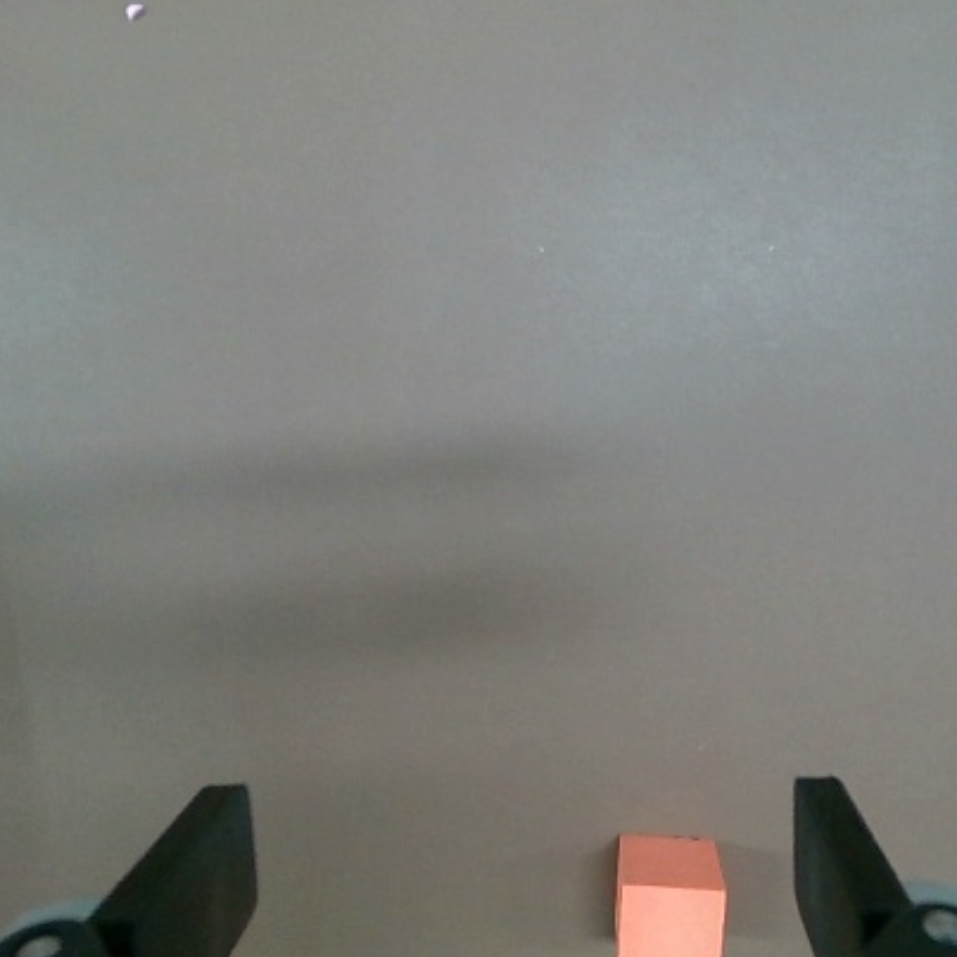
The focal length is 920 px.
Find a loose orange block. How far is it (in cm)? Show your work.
Location: (670, 908)
Edge pixels: (616, 908), (727, 908)
Span in the image = 727 - 616 = 111 px
Actual span: about 6.6 cm
Depth = focal length * actual span / span in the image = 920 * 6.6 / 111 = 54.7 cm
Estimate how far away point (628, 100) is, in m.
0.533
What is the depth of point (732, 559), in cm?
57.0
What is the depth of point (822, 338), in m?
0.552
